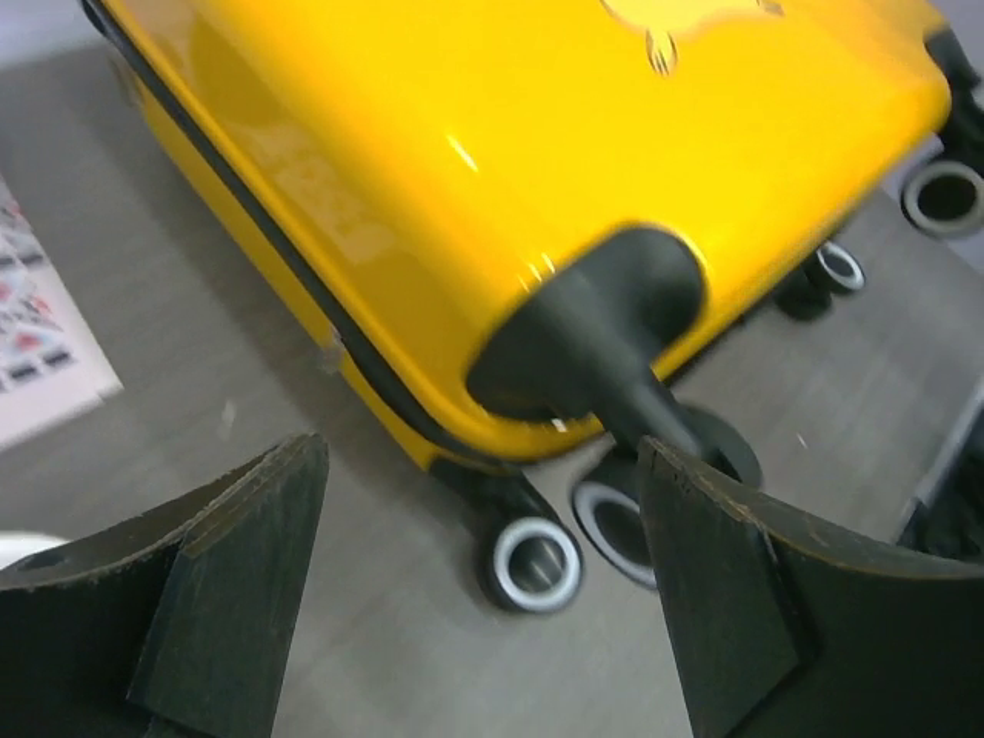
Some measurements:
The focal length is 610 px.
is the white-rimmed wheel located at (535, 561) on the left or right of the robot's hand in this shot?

right

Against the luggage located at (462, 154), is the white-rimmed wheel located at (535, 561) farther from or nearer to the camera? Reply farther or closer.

farther

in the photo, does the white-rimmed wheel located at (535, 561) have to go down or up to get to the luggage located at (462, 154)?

up

